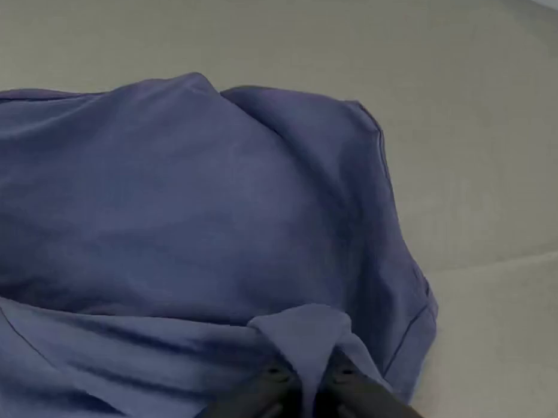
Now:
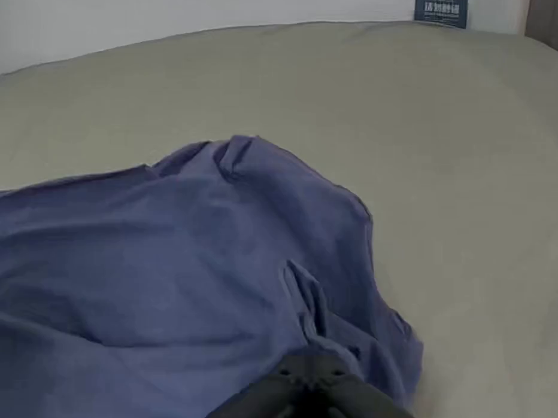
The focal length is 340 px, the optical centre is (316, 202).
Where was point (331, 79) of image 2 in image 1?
[361, 33]
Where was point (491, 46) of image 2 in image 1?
[550, 27]
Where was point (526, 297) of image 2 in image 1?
out of view
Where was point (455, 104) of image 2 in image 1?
[522, 107]
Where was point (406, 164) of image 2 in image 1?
[457, 205]
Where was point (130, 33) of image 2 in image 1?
out of view
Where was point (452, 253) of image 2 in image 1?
[496, 379]
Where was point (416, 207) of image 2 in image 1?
[462, 290]
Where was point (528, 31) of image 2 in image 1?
out of view
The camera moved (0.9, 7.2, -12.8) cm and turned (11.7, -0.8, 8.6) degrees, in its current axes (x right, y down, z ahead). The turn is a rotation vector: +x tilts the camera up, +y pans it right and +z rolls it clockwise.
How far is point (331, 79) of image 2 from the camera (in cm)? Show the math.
Same point in image 1: (361, 33)
Lens distortion: too large to triangulate
Estimated depth ≈ 52.4 cm
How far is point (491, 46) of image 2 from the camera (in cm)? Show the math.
Same point in image 1: (550, 27)
Lens distortion: too large to triangulate
Estimated depth ≈ 70.1 cm
